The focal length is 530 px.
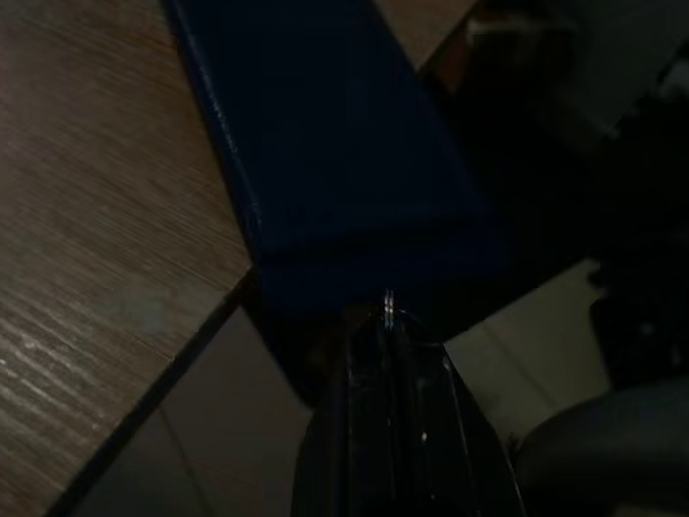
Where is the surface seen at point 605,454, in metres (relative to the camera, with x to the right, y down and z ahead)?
(0.210, 0.158, 0.411)

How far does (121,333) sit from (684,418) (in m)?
0.386

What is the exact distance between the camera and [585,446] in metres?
0.431

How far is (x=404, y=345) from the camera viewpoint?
87 millimetres

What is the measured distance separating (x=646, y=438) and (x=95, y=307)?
0.399 m

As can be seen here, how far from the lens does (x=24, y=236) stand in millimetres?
134

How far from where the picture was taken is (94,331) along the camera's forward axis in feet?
0.407

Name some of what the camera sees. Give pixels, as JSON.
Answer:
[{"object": "thin metal ring", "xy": [390, 307]}]

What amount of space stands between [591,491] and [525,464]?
0.265 feet

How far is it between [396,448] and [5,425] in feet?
0.295

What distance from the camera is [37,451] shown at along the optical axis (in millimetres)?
108

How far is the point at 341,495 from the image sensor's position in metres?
0.064

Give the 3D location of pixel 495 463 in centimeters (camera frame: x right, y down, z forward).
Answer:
(2.0, 2.7, 6.9)

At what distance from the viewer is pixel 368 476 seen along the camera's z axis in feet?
0.217

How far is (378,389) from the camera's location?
7.9 centimetres
